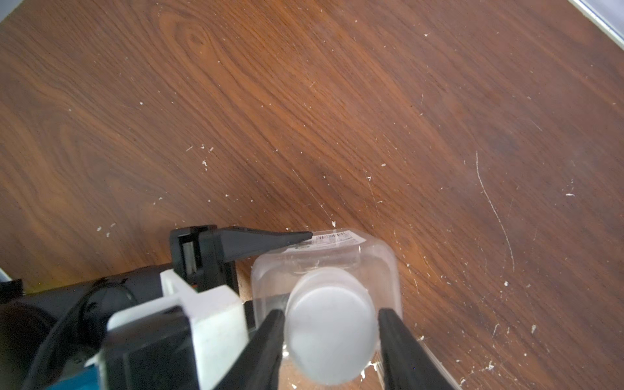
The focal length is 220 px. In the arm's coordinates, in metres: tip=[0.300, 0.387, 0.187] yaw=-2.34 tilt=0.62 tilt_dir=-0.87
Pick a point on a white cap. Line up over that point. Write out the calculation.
White cap: pixel (331, 337)
Going straight down, the gripper lands at: (324, 321)
Error right in the image ≈ 0.002 m
Error up in the image ≈ -0.004 m
Image right, in the arm's axes = (cos(yaw), sin(yaw)) = (cos(-2.34), sin(-2.34)) = (-0.696, -0.718)
Image up, in the arm's axes = (-sin(yaw), cos(yaw)) = (0.718, -0.696)
Move = error right · image right + error up · image up = 0.002 · (-0.696, -0.718) + (-0.004) · (0.718, -0.696) = (-0.004, 0.001) m
New position = tip + move = (0.300, 0.387) + (-0.004, 0.001) = (0.296, 0.388) m
Length of the move = √((-0.004)² + 0.001²) = 0.004 m
Lined up already (within 0.02 m)? 0.004 < 0.02, so yes
